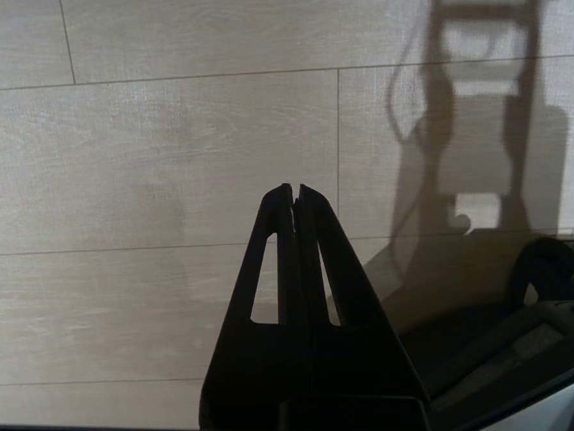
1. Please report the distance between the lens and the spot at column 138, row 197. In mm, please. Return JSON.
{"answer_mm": 488}
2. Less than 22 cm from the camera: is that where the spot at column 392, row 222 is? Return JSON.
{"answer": false}
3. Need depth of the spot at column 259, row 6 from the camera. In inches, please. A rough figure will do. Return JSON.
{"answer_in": 17}
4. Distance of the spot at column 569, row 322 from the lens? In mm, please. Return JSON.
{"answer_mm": 333}
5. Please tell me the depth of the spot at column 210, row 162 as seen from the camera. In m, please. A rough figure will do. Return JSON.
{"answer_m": 0.48}
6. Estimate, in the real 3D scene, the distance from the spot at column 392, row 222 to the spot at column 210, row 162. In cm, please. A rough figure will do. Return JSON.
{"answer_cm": 23}
